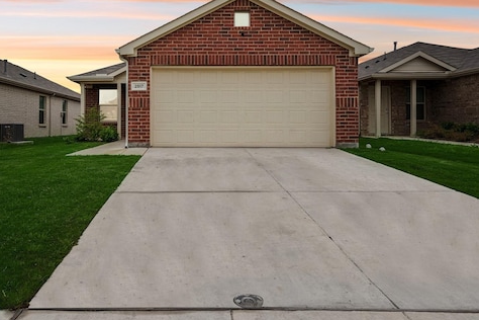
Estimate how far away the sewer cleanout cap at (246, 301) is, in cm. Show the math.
Endpoints: (233, 301), (263, 301)
Real size ~ 27.0 cm
Apparent size = 263 - 233 = 30 px
Focal length ~ 380 px
Depth = focal length * real size / apparent size = 380 * 27.0 / 30 = 342.0 cm
